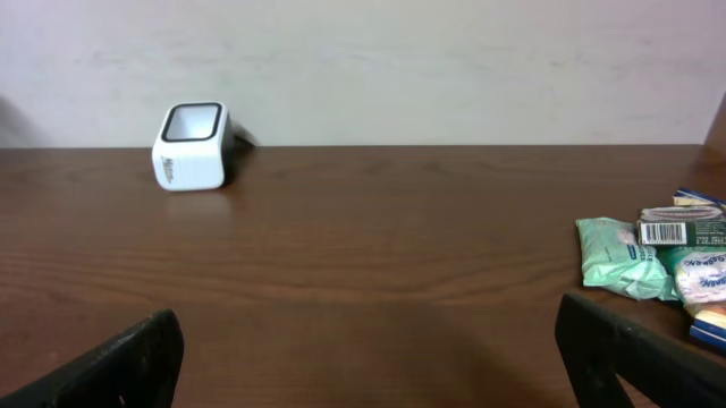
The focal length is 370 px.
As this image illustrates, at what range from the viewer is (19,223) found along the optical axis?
424 millimetres

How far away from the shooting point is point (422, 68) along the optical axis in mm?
522

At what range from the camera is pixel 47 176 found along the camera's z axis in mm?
528

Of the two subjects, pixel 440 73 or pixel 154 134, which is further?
pixel 154 134

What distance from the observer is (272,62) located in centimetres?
52.1

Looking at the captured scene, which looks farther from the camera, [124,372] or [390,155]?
[390,155]

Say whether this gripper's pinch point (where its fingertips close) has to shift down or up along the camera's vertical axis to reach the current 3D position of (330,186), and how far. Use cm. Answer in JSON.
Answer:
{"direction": "up", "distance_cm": 5.7}

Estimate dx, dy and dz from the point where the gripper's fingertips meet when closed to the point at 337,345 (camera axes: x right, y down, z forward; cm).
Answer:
(-1.7, 7.6, 19.1)

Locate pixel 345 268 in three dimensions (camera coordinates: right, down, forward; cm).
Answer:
(-1.4, 6.4, 36.2)

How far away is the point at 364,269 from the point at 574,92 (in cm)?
43.2

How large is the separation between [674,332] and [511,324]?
0.411 ft

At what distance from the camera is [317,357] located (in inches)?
10.89

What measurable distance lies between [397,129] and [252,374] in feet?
1.341

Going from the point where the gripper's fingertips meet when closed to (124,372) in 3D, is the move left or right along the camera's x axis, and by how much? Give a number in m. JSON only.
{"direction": "left", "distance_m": 0.045}

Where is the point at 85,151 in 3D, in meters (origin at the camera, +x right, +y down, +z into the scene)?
(-0.452, -0.085, 0.602)

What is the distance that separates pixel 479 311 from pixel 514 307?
0.031 meters

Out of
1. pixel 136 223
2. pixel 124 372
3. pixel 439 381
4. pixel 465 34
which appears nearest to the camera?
pixel 124 372

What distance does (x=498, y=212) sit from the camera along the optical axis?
0.443 metres

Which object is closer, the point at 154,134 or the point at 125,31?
the point at 125,31

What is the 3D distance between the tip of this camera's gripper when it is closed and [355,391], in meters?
0.186

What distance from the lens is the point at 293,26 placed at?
0.495m

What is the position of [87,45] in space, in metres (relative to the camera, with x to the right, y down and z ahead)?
(-0.389, -0.224, 0.521)

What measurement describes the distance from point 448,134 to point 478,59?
11.6 centimetres

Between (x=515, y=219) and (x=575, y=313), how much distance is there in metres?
0.372

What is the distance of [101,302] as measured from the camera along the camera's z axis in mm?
325

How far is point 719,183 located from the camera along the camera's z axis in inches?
19.27

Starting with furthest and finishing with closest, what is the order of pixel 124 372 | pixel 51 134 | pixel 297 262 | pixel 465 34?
pixel 51 134 > pixel 465 34 > pixel 297 262 > pixel 124 372
